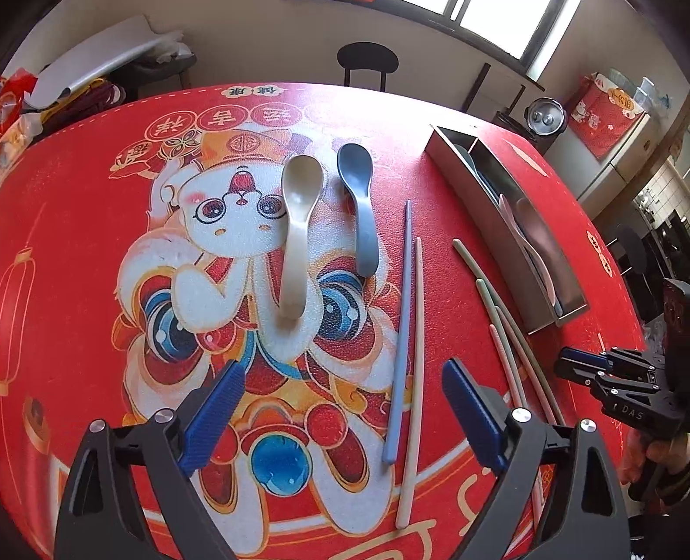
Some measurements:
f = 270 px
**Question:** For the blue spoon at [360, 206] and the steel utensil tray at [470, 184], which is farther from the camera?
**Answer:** steel utensil tray

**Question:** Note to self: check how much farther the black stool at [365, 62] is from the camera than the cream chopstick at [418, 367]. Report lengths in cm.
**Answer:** 52.3

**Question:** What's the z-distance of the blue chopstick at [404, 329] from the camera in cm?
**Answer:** 18.1

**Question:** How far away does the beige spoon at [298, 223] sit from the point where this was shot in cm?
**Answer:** 18.7

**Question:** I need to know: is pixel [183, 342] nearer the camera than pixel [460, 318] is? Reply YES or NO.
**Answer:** YES

